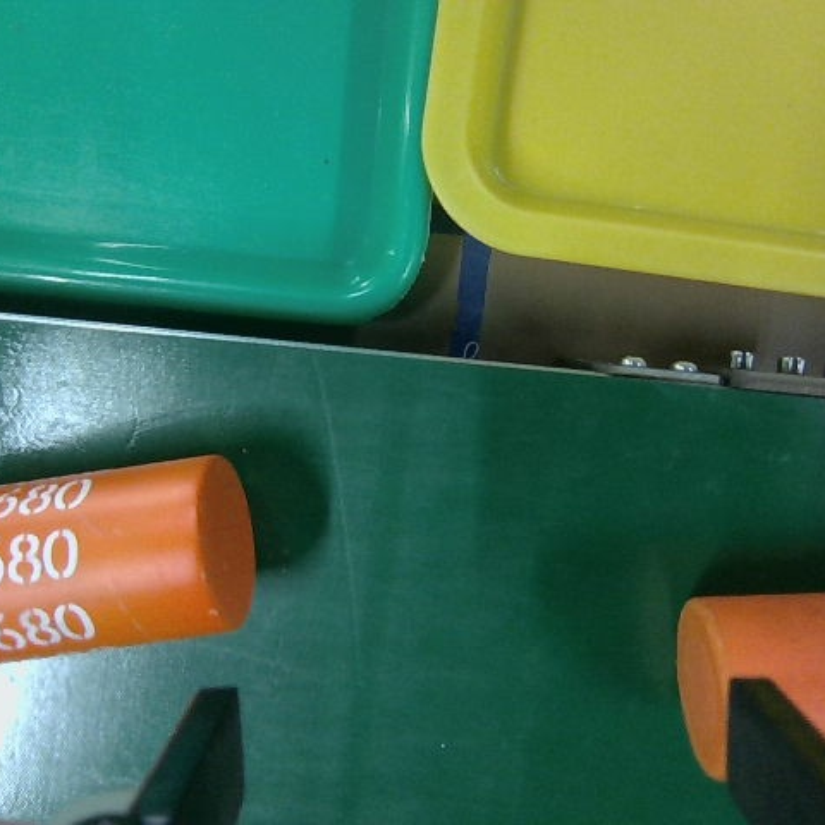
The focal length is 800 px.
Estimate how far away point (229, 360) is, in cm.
22.1
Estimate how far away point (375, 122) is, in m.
0.279
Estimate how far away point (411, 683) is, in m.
0.231
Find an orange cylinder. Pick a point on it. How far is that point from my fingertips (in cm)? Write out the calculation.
Where the fingertips would meet: pixel (478, 700), depth ≈ 16.0 cm
Orange cylinder: pixel (134, 554), depth ≈ 19.1 cm
Ahead = object depth - fingertip depth = 19.1 - 16.0 = 3.1 cm
Right of the fingertips ≈ -8.0 cm
Down from the fingertips ≈ -2.4 cm
Distance = √(ahead² + right² + down²) = √(3.1² + (-8.0)² + (-2.4)²) = 8.9 cm
